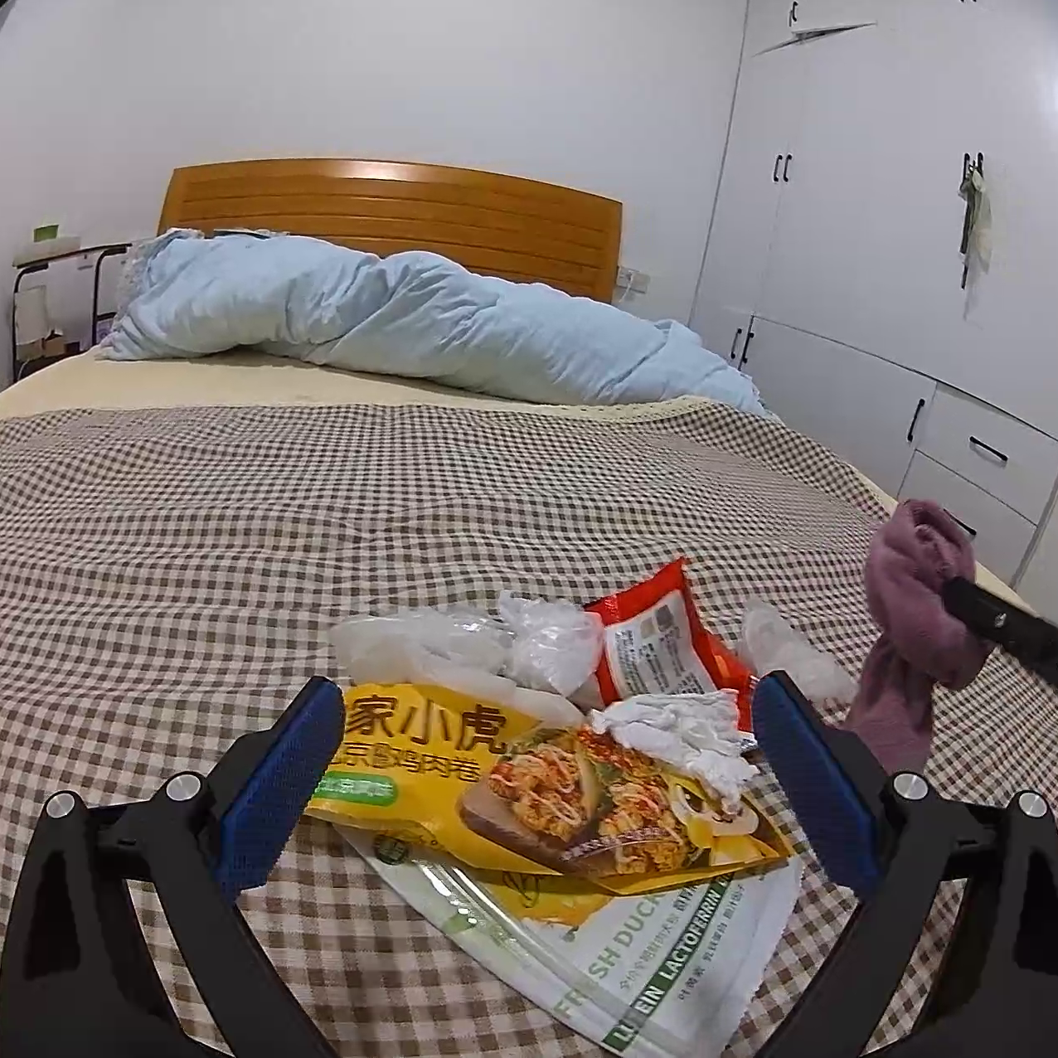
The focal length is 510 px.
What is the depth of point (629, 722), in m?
0.211
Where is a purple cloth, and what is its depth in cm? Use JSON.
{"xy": [923, 647], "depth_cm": 17.2}
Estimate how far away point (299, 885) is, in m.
0.138
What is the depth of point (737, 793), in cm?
19.2
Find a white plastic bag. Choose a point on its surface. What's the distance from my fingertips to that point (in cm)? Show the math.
Where the fingertips would meet: at (544, 671), depth: about 13.1 cm
White plastic bag: at (559, 640), depth: about 23.0 cm
Forward = object depth - fingertip depth = 23.0 - 13.1 = 9.9 cm
Right of the fingertips: about 0.7 cm
Down from the fingertips: about 1.2 cm
Distance = sqrt(forward^2 + right^2 + down^2) = sqrt(9.9^2 + 0.7^2 + 1.2^2) = 10.0 cm
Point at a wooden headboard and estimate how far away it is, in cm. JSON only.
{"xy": [517, 229], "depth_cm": 163.0}
